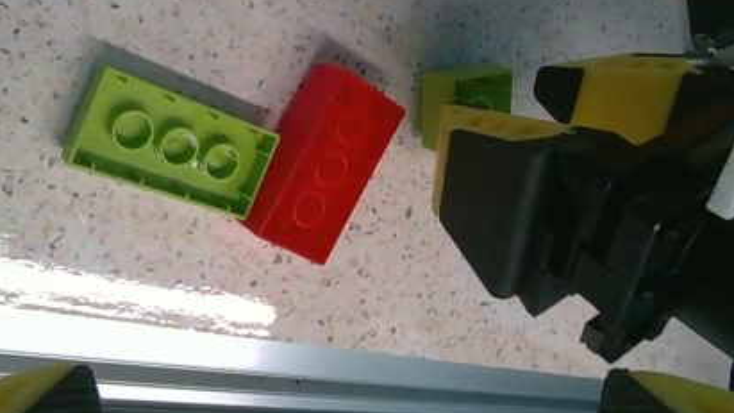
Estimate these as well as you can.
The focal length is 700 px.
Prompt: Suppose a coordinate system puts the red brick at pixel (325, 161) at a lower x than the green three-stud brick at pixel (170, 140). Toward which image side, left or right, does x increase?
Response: left

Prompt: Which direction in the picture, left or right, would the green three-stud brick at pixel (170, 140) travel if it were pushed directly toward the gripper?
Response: right

